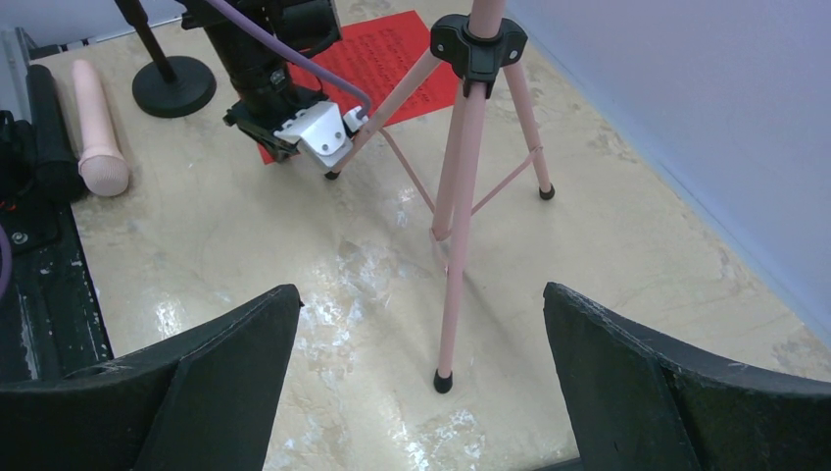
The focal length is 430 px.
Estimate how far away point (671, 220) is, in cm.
56.5
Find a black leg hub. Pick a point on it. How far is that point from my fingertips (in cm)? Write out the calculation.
Where the fingertips would meet: at (417, 316), depth ≈ 14.8 cm
Black leg hub: at (477, 56), depth ≈ 25.8 cm
Forward = object depth - fingertip depth = 25.8 - 14.8 = 11.0 cm
Right of the fingertips ≈ 3.5 cm
Down from the fingertips ≈ -13.8 cm
Straight-line distance = √(forward² + right² + down²) = √(11.0² + 3.5² + (-13.8)²) = 18.0 cm
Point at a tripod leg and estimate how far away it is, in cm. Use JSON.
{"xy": [474, 107], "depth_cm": 27.2}
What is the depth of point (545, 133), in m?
0.62
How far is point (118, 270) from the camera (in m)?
0.48
